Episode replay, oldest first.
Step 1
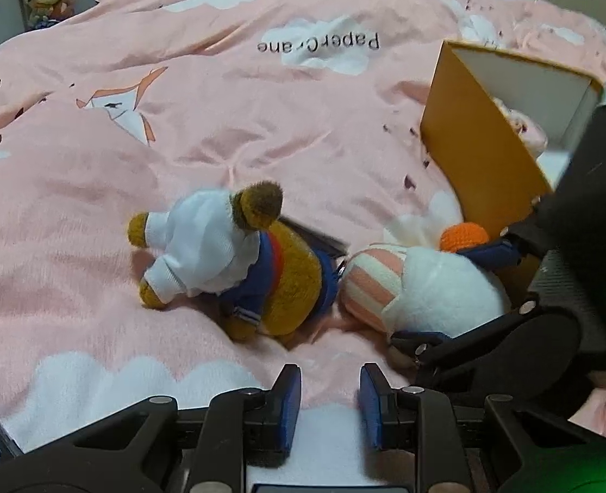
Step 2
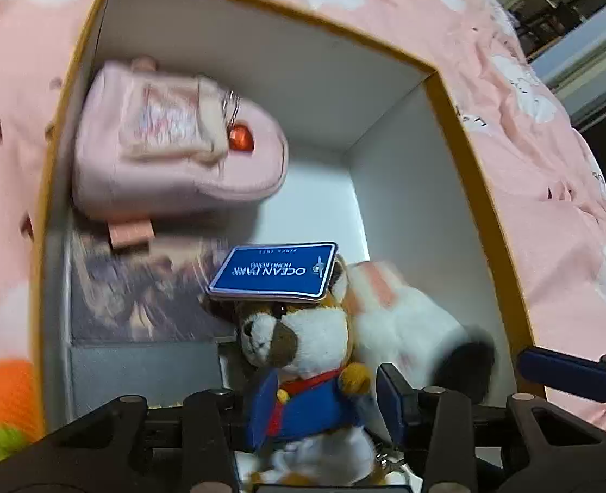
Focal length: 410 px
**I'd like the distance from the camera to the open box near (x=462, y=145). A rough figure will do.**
230 mm

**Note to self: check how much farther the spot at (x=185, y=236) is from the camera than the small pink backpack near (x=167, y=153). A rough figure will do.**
30 mm

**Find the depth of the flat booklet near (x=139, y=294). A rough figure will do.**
188 mm

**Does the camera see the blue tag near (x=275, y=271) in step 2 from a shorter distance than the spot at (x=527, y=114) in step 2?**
yes

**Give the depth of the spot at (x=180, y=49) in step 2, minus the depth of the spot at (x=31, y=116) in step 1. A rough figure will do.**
-114 mm

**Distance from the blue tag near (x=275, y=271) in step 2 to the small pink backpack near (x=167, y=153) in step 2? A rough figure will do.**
78 mm

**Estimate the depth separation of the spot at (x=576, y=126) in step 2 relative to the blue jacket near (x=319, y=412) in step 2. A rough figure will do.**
1465 mm

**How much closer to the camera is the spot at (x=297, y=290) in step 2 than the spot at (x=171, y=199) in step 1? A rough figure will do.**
121 mm

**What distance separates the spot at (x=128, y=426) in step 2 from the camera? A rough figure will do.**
78 mm

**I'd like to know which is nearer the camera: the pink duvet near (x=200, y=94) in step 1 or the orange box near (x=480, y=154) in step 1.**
the orange box

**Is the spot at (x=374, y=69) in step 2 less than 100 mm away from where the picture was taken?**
no

